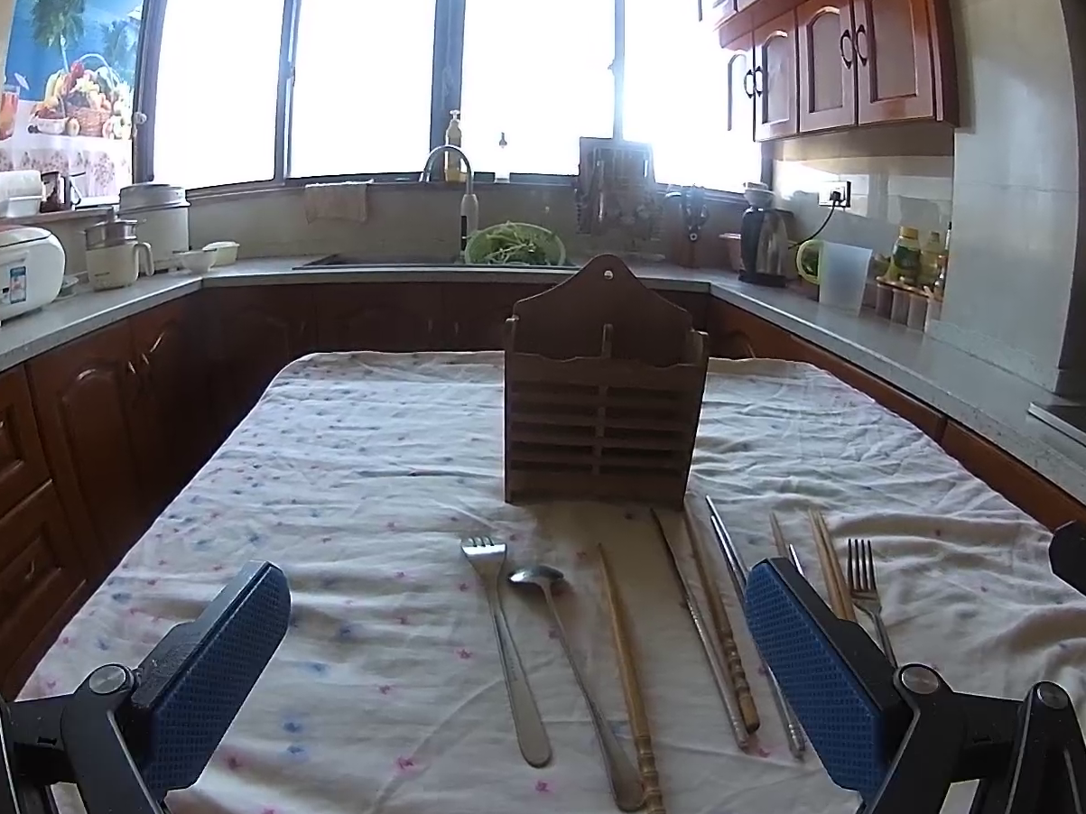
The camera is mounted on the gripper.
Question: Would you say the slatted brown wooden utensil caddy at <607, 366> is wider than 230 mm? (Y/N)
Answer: N.

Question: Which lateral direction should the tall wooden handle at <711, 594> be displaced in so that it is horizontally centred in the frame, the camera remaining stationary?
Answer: Left.

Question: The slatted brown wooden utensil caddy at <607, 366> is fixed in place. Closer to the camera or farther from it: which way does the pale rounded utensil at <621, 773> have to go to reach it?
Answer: Farther.

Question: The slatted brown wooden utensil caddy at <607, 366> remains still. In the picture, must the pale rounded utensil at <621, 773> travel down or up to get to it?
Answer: Up.

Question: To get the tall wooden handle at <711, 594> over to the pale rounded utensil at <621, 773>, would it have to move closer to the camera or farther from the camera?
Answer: Closer.

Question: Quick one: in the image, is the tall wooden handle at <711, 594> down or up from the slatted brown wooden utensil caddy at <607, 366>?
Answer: Down.

